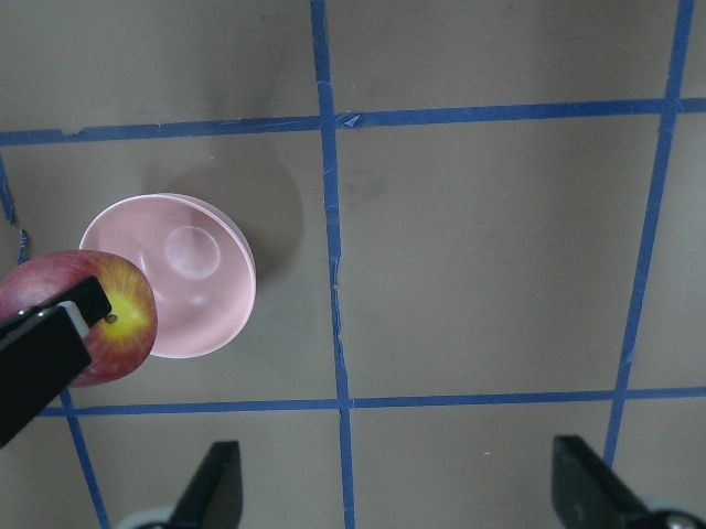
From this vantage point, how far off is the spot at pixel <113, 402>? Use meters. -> 0.448 meters
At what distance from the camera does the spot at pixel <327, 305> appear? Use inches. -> 16.1 inches
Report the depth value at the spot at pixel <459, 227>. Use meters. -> 0.382 meters
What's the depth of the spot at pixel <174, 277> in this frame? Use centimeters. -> 40.2 centimeters
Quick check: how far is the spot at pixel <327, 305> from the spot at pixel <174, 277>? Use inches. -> 4.8 inches
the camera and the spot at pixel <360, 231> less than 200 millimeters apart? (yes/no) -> no
